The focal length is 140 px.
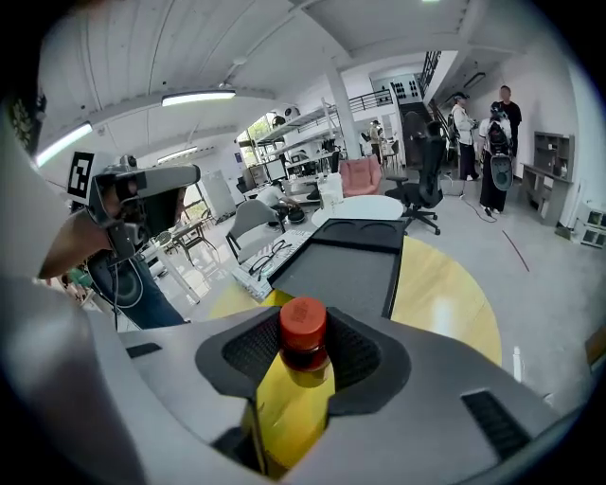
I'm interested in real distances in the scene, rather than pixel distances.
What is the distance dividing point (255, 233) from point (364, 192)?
222.1cm

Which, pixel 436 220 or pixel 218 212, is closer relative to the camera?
pixel 436 220

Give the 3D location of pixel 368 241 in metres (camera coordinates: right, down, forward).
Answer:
(0.133, 0.005, 0.275)

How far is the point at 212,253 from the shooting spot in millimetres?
2865

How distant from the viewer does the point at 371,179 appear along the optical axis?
2.03 metres

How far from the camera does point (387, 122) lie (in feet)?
17.67

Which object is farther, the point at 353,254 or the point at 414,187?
the point at 414,187

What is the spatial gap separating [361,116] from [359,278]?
9159mm

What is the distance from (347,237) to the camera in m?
0.31

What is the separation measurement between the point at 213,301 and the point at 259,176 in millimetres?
2557

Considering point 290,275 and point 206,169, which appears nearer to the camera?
point 290,275

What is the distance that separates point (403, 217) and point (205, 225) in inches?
246.23

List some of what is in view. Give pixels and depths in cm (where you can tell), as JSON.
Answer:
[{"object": "box", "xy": [346, 270], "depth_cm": 24.6}, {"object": "red cap", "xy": [303, 325]}]

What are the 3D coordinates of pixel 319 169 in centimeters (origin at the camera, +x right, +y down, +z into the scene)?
(56.1, -238.3, 461.9)

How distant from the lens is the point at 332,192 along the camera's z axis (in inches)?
23.78

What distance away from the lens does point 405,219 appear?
167.4 centimetres

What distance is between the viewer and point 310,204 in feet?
11.01

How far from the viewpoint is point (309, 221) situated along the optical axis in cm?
252.2
